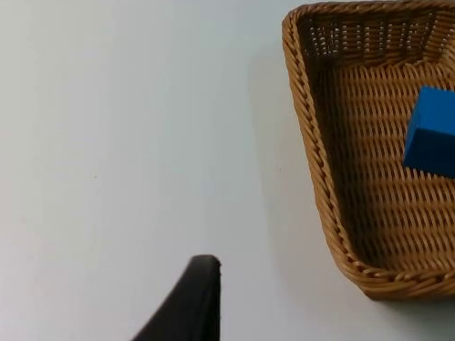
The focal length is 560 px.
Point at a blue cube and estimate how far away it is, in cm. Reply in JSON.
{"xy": [443, 133], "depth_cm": 43.7}
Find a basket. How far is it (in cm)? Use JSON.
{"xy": [411, 233], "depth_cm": 43.9}
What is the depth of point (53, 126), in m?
0.512
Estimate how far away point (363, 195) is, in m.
0.461
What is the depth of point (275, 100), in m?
0.543
